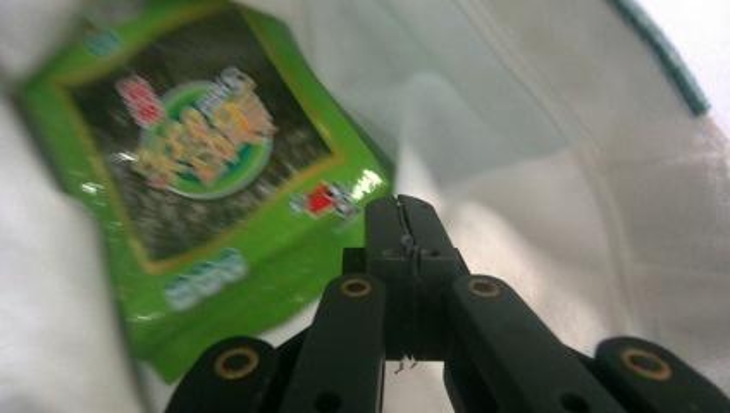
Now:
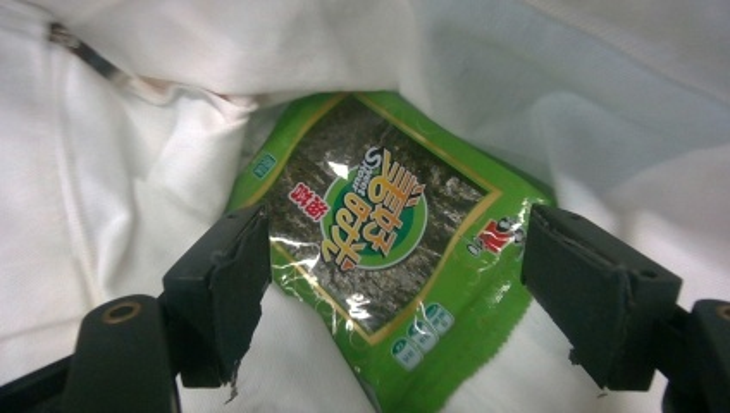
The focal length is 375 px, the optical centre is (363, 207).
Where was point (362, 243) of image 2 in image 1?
[185, 166]
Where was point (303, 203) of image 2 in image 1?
[135, 102]
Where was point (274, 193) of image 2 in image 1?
[105, 79]
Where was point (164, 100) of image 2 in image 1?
out of view
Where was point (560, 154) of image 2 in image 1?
[412, 138]
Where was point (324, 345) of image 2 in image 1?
[81, 255]
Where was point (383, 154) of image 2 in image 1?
[246, 81]
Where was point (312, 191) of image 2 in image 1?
[151, 92]
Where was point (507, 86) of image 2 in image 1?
[378, 46]
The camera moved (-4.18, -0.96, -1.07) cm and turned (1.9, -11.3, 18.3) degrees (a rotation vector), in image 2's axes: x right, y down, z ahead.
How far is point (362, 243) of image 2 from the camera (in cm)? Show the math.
Same point in image 1: (185, 166)
Lens distortion: small
Corrected for the turn = (185, 166) rotated by (-1.9, 11.3, -18.3) degrees = (266, 223)
Shift in x = 266 - 362 = -96 px
Pixels from centre = 266 - 363 = -97 px
Depth = (focal length × move right - pixels from centre × move ahead) / shift = (375 × (-4.18) - (-97) × (-1.07)) / (-96) = (-1567.5 - 103.79) / (-96) = -1671.29 / (-96) = 17.4 cm
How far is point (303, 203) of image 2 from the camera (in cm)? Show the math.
Same point in image 1: (135, 102)
Lens distortion: small
Corrected for the turn = (135, 102) rotated by (-1.9, 11.3, -18.3) degrees = (210, 182)
Shift in x = 210 - 303 = -93 px
Pixels from centre = 210 - 363 = -153 px
Depth = (focal length × move right - pixels from centre × move ahead) / shift = (375 × (-4.18) - (-153) × (-1.07)) / (-93) = (-1567.5 - 163.71) / (-93) = -1731.21 / (-93) = 18.6 cm
